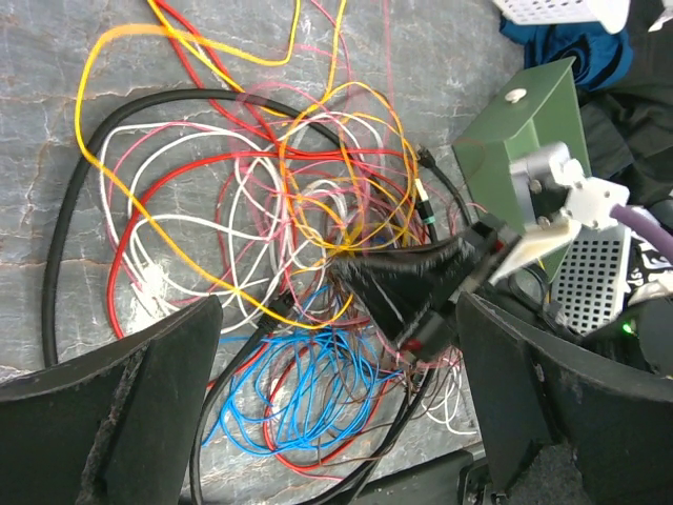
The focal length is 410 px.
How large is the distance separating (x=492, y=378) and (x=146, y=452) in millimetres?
89

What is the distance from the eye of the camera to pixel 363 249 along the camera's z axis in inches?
13.29

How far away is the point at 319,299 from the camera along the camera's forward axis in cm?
31.5

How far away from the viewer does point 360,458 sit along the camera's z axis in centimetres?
36.5

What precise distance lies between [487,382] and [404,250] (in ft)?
0.61

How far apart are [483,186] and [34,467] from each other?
43.8cm

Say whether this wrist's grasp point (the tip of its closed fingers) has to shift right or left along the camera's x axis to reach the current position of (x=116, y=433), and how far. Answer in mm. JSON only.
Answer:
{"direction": "left", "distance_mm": 43}

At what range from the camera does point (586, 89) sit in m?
0.56

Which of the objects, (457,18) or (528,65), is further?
(528,65)

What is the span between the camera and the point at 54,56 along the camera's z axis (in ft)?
0.67

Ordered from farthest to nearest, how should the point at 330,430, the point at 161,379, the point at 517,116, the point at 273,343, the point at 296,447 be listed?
the point at 517,116 > the point at 330,430 > the point at 296,447 > the point at 273,343 > the point at 161,379

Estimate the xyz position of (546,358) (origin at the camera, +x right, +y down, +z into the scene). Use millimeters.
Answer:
(43, 22, 87)

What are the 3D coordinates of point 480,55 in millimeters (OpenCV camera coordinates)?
(153, -222, 456)

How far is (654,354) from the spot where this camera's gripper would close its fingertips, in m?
0.14

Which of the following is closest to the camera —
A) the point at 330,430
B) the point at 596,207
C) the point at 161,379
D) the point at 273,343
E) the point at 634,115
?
the point at 161,379

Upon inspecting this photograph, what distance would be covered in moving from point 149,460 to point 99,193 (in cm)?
17.3

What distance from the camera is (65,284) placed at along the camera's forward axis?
0.21 m

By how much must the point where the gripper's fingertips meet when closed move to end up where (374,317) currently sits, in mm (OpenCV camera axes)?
(25, 27, 151)

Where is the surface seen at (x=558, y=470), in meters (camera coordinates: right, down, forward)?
(0.042, 0.042, 0.080)

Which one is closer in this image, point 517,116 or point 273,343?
point 273,343

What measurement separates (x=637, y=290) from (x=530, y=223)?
1.526ft

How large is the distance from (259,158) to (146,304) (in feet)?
0.39

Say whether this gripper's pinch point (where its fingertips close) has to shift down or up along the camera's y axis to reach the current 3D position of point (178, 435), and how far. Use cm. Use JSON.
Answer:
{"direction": "down", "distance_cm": 3.0}

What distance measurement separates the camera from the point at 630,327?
18.3 cm

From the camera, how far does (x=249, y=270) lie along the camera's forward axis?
28.1cm

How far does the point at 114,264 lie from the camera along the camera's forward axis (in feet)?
0.74

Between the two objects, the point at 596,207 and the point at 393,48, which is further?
the point at 393,48
